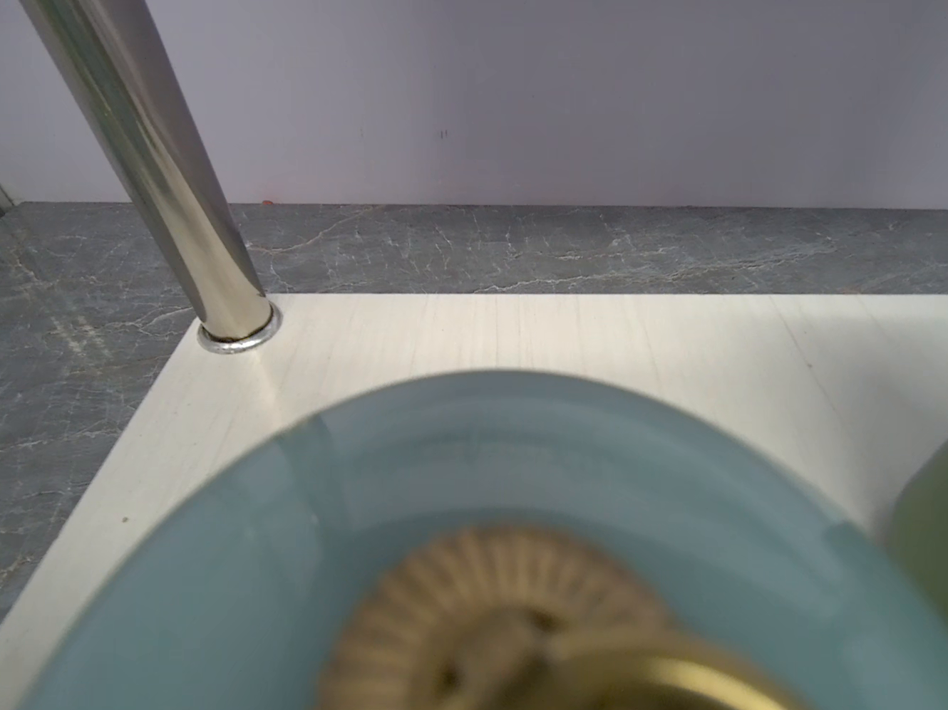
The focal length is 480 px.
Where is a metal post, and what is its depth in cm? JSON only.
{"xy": [100, 37], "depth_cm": 11.6}
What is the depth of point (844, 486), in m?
0.139
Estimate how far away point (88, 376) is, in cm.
26.8
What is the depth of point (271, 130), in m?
0.373
